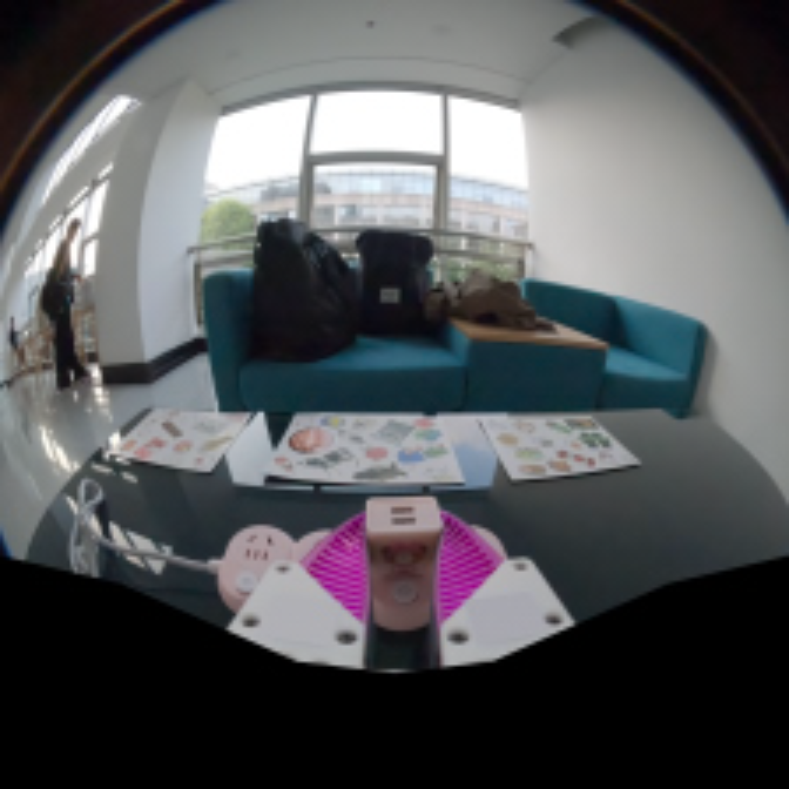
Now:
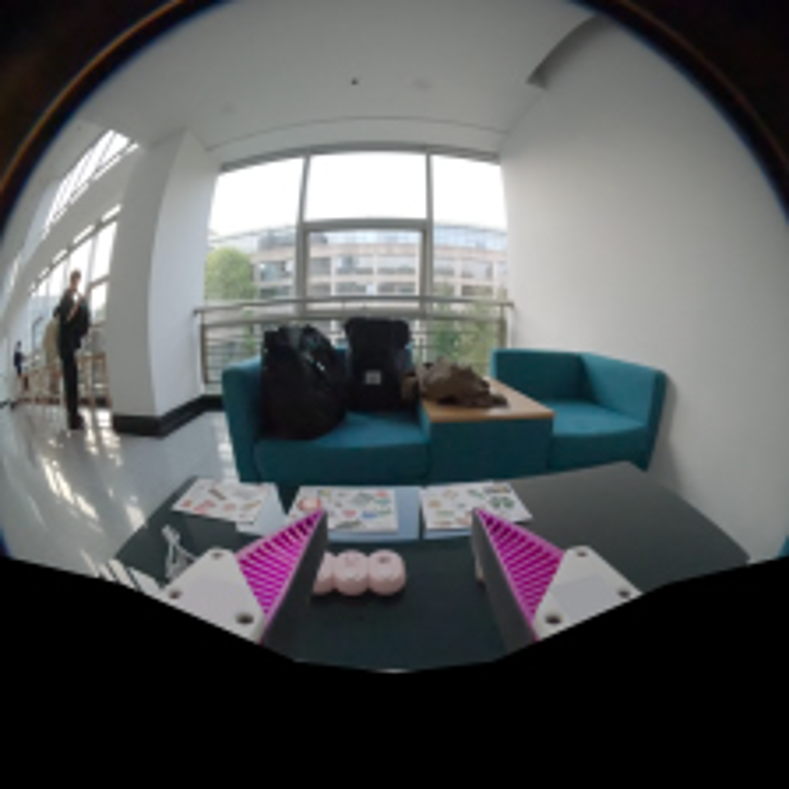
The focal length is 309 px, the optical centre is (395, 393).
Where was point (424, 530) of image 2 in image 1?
[507, 479]
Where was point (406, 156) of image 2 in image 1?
[422, 95]
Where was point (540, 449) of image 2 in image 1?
[592, 387]
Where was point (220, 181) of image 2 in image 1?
[220, 122]
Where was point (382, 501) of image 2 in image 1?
[427, 435]
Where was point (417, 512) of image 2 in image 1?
[488, 451]
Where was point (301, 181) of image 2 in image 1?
[307, 117]
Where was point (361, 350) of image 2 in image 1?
[375, 265]
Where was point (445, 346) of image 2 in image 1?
hidden
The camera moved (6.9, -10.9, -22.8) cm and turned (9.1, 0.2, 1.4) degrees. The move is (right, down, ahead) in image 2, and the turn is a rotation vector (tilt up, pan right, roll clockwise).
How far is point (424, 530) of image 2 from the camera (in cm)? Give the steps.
Match in image 1: (507, 479)
Lens distortion: too large to triangulate
Depth: about 51.6 cm
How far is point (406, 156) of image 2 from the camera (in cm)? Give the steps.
Match in image 1: (422, 95)
Lens distortion: too large to triangulate
Depth: about 270.7 cm
